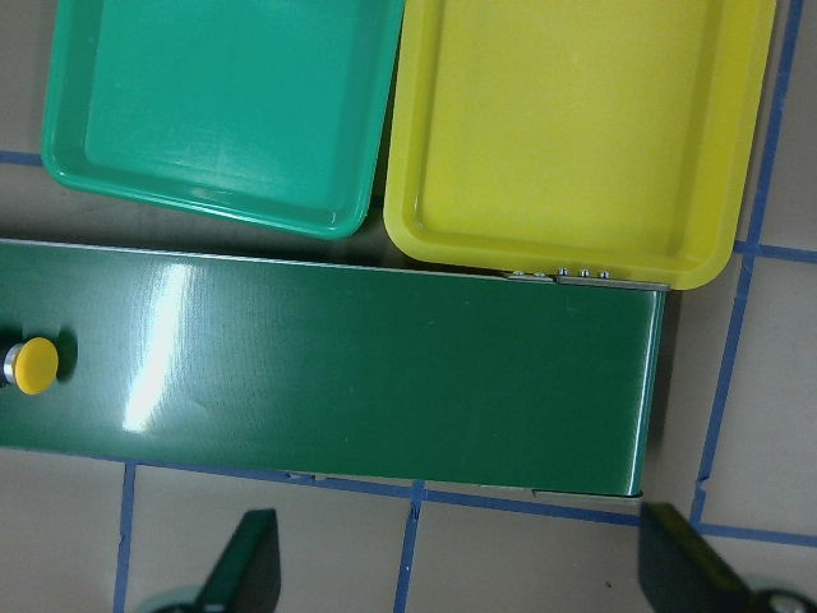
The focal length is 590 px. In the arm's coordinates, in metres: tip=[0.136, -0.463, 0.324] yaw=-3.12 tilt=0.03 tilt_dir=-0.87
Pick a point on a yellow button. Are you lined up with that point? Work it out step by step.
Yellow button: pixel (35, 364)
Where the gripper would land: (436, 364)
Gap right in the image ≈ -0.276 m
Gap up in the image ≈ 0.007 m
Image right, in the arm's axes = (cos(yaw), sin(yaw)) = (cos(-3.12), sin(-3.12)) = (-1.000, -0.022)
Image up, in the arm's axes = (-sin(yaw), cos(yaw)) = (0.022, -1.000)
Move = gap right · image right + gap up · image up = -0.276 · (-1.000, -0.022) + 0.007 · (0.022, -1.000) = (0.276, -0.001) m
Target = tip + move = (0.136, -0.463) + (0.276, -0.001) = (0.412, -0.464) m
Distance to move = √(0.276² + (-0.001)²) = 0.276 m
Lined up (within 0.02 m)? 0.276 ≥ 0.02, so no
